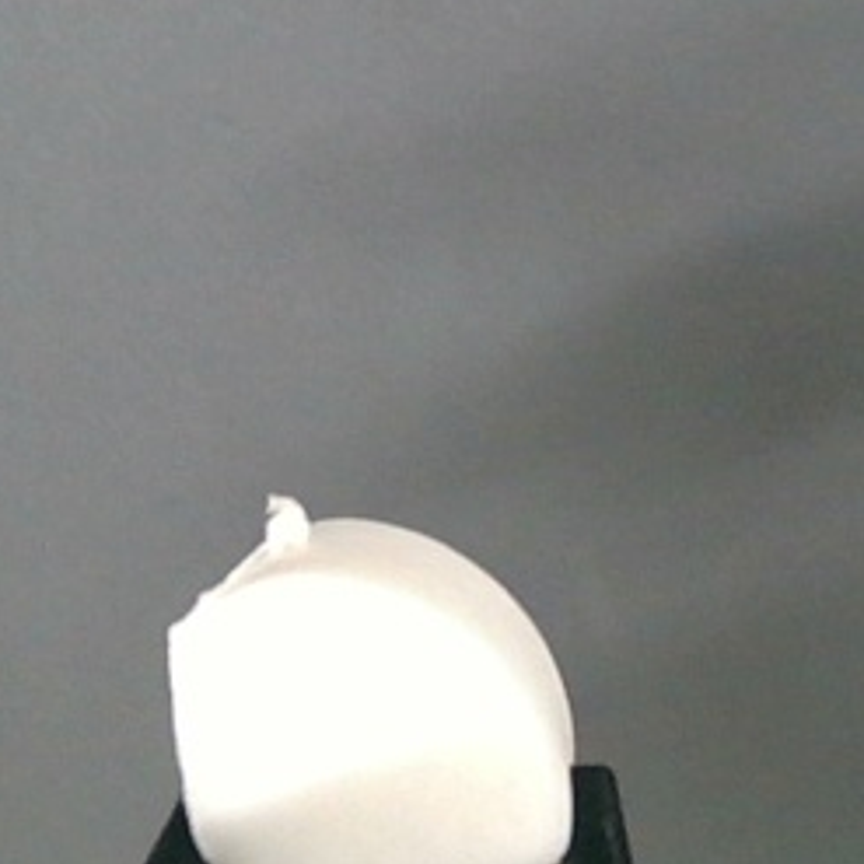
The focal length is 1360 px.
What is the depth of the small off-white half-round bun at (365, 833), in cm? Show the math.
Physical size ≈ 3.9 cm
Endpoints: (199, 850), (572, 812)
Apparent size = √((572 − 199)² + (850 − 812)²) = 375 px
Depth = focal length × physical size / apparent size = 1360 × 3.9 / 375 = 14.1 cm
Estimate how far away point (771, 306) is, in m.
0.411
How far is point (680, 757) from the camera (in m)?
0.461
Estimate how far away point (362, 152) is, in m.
0.381
